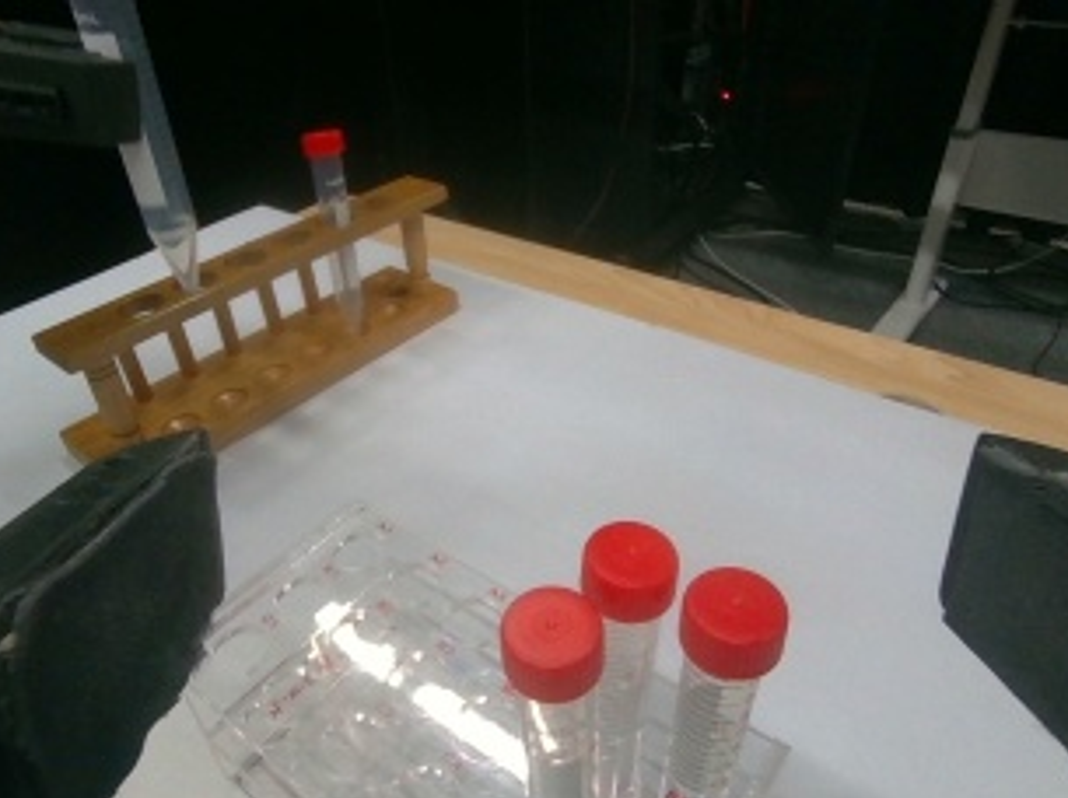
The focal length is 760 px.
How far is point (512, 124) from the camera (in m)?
1.63
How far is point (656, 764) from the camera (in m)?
0.18
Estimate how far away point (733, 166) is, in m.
2.04
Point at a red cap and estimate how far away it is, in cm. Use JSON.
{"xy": [632, 558], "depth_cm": 16.3}
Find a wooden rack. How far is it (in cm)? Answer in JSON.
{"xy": [229, 390], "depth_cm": 42.5}
